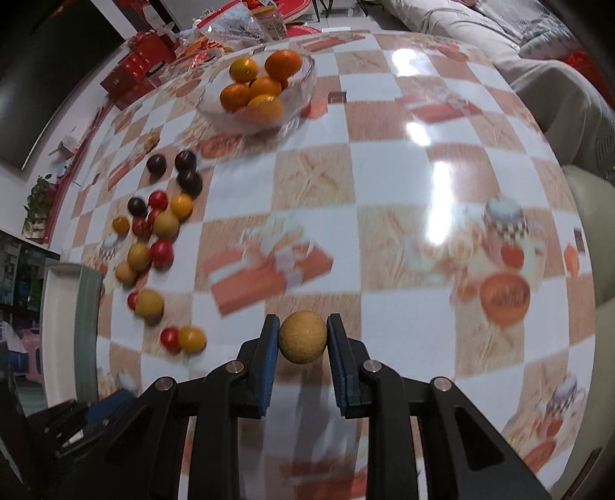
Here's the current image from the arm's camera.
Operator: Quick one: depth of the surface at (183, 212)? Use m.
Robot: It's about 0.195 metres away.
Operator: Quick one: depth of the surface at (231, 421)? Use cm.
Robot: Roughly 5.2 centimetres.
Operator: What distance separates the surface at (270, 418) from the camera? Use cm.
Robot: Roughly 14.2 centimetres.
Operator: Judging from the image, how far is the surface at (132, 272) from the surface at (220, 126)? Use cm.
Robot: approx 16.7 centimetres
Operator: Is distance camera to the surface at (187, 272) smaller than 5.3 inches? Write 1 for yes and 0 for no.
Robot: 0
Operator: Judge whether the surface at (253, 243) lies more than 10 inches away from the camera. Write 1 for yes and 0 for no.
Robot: 0
